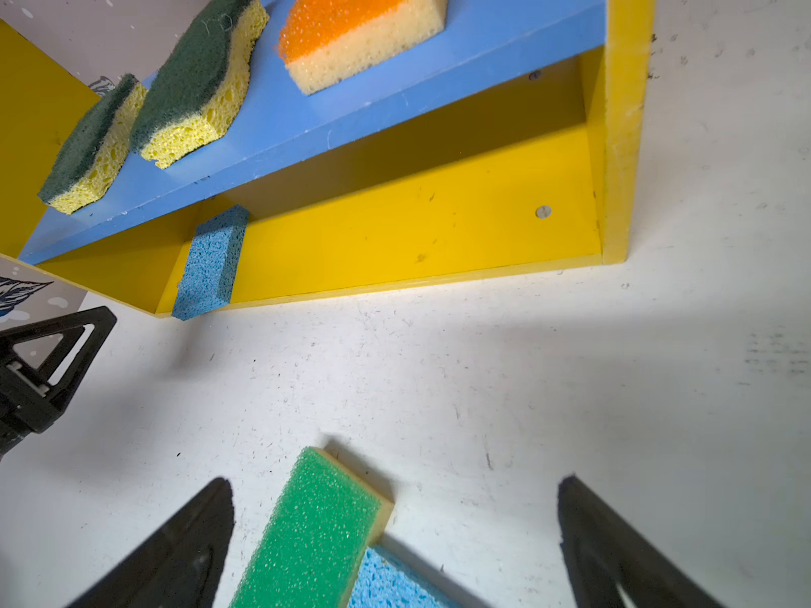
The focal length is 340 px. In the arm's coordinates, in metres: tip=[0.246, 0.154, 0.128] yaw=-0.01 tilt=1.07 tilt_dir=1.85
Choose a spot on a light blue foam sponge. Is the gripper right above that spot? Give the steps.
Light blue foam sponge: at (206, 283)
Where the gripper would land: (493, 497)
Offset right in the picture ≈ -0.273 m
Offset up in the picture ≈ 0.193 m
Picture right, in the arm's axes = (cos(yaw), sin(yaw)) = (cos(-0.01), sin(-0.01)) = (1.000, -0.010)
Picture up, in the arm's axes = (-sin(yaw), cos(yaw)) = (0.010, 1.000)
Move = offset right * picture right + offset up * picture up = -0.273 * (1.000, -0.010) + 0.193 * (0.010, 1.000) = (-0.271, 0.196) m
Goal = tip + move = (0.246, 0.154) + (-0.271, 0.196) = (-0.025, 0.350) m
Length of the move = sqrt((-0.271)^2 + 0.196^2) = 0.334 m
Lined up (within 0.02 m)? 0.334 >= 0.02, so no
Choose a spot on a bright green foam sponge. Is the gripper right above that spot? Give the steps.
Bright green foam sponge: at (331, 514)
Where the gripper would land: (493, 497)
Offset right in the picture ≈ -0.095 m
Offset up in the picture ≈ -0.007 m
Picture right, in the arm's axes = (cos(yaw), sin(yaw)) = (cos(-0.01), sin(-0.01)) = (1.000, -0.010)
Picture up, in the arm's axes = (-sin(yaw), cos(yaw)) = (0.010, 1.000)
Move = offset right * picture right + offset up * picture up = -0.095 * (1.000, -0.010) + (-0.007) * (0.010, 1.000) = (-0.095, -0.006) m
Goal = tip + move = (0.246, 0.154) + (-0.095, -0.006) = (0.151, 0.148) m
Length of the move = sqrt((-0.095)^2 + (-0.006)^2) = 0.095 m
Lined up (within 0.02 m)? 0.095 >= 0.02, so no
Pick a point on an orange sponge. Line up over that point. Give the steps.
Orange sponge: at (337, 36)
Where the gripper would land: (493, 497)
Offset right in the picture ≈ 0.000 m
Offset up in the picture ≈ 0.146 m
Picture right, in the arm's axes = (cos(yaw), sin(yaw)) = (cos(-0.01), sin(-0.01)) = (1.000, -0.010)
Picture up, in the arm's axes = (-sin(yaw), cos(yaw)) = (0.010, 1.000)
Move = offset right * picture right + offset up * picture up = 0.000 * (1.000, -0.010) + 0.146 * (0.010, 1.000) = (0.001, 0.146) m
Goal = tip + move = (0.246, 0.154) + (0.001, 0.146) = (0.247, 0.300) m
Length of the move = sqrt(0.001^2 + 0.146^2) = 0.146 m
Already lined up (within 0.02 m)? 0.146 >= 0.02, so no
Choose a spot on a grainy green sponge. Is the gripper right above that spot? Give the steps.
Grainy green sponge: at (94, 150)
Where the gripper would land: (493, 497)
Offset right in the picture ≈ -0.228 m
Offset up in the picture ≈ 0.216 m
Picture right, in the arm's axes = (cos(yaw), sin(yaw)) = (cos(-0.01), sin(-0.01)) = (1.000, -0.010)
Picture up, in the arm's axes = (-sin(yaw), cos(yaw)) = (0.010, 1.000)
Move = offset right * picture right + offset up * picture up = -0.228 * (1.000, -0.010) + 0.216 * (0.010, 1.000) = (-0.226, 0.218) m
Goal = tip + move = (0.246, 0.154) + (-0.226, 0.218) = (0.020, 0.372) m
Length of the move = sqrt((-0.226)^2 + 0.218^2) = 0.314 m
Lined up (within 0.02 m)? 0.314 >= 0.02, so no
